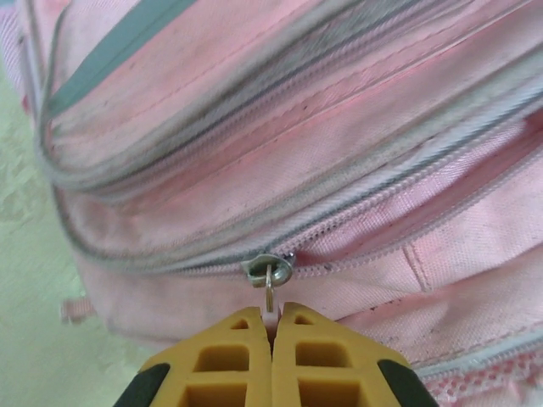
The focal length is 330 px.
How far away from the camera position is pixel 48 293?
246mm

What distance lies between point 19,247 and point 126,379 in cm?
13.7

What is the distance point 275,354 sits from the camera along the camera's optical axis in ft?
0.220

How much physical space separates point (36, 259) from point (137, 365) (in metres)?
0.117

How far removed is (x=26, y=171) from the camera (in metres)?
0.273

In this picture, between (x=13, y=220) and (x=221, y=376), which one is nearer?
(x=221, y=376)

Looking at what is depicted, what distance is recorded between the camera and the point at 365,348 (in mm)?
68

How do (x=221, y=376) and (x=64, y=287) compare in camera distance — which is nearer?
(x=221, y=376)

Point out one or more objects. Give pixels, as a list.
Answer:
- metal zip slider [267, 270]

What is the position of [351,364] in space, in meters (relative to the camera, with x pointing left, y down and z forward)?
(-0.016, 0.031, 0.064)

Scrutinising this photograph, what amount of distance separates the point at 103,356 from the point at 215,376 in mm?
211

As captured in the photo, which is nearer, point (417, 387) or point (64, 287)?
point (417, 387)

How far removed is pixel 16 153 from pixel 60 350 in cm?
16.8

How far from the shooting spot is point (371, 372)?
0.060 metres

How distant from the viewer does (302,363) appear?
0.073 metres

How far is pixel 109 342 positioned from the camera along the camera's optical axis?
0.229 m

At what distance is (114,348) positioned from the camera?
0.227m

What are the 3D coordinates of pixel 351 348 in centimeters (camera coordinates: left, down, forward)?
(-1.7, 3.0, 6.8)
